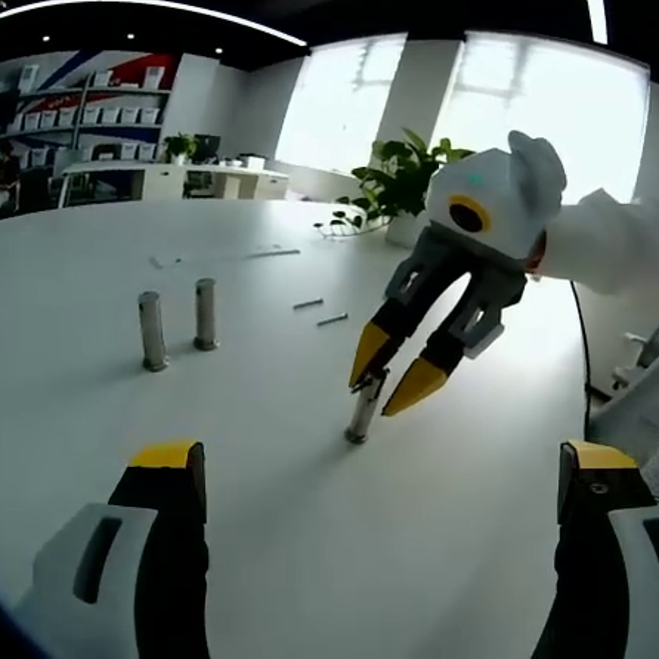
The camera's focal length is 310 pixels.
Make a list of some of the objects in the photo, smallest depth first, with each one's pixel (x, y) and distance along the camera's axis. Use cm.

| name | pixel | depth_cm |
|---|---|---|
| green potted plant | [393, 189] | 83.9 |
| white desk | [152, 182] | 210.8 |
| green potted plant | [179, 148] | 247.6 |

